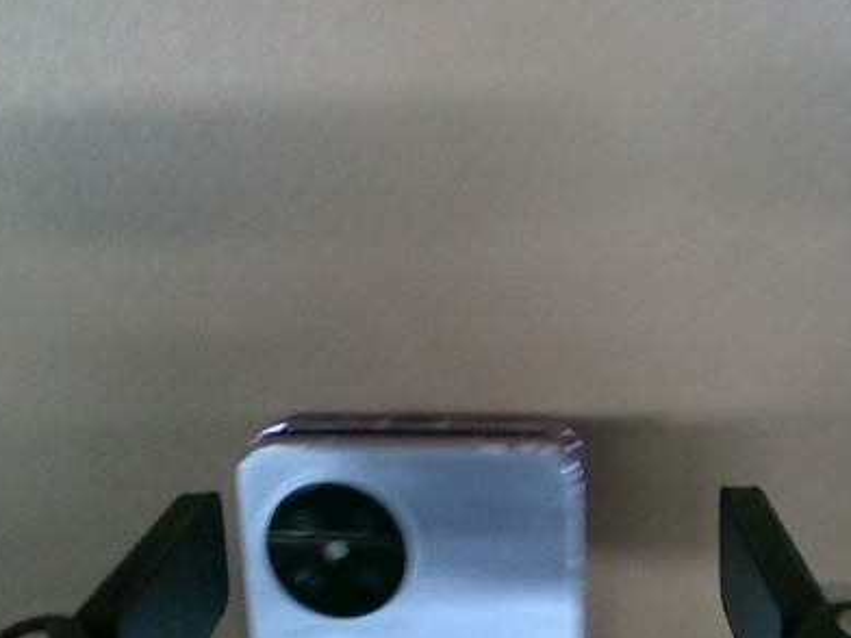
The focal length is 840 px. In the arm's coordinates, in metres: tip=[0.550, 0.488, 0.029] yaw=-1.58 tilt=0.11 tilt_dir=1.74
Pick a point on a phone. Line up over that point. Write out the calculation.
Phone: pixel (415, 543)
Where the gripper would land: (475, 497)
Gap right in the image ≈ -0.012 m
Gap up in the image ≈ -0.010 m
Image right, in the arm's axes = (cos(yaw), sin(yaw)) = (cos(-1.58), sin(-1.58)) = (-0.009, -1.000)
Image up, in the arm's axes = (-sin(yaw), cos(yaw)) = (1.000, -0.009)
Move = gap right · image right + gap up · image up = -0.012 · (-0.009, -1.000) + (-0.010) · (1.000, -0.009) = (-0.010, 0.012) m
Goal = tip + move = (0.550, 0.488) + (-0.010, 0.012) = (0.540, 0.500) m
Length of the move = √((-0.010)² + 0.012²) = 0.016 m
Already lined up (within 0.02 m)? 0.016 < 0.02, so yes
